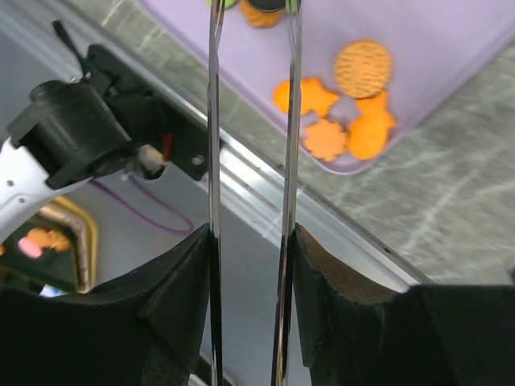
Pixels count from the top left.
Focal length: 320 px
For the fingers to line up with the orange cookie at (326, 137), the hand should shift 6.4 cm right.
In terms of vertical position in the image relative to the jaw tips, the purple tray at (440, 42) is further up.
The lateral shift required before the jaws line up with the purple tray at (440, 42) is 14.3 cm right.
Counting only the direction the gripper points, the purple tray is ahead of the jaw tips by 16.8 cm.
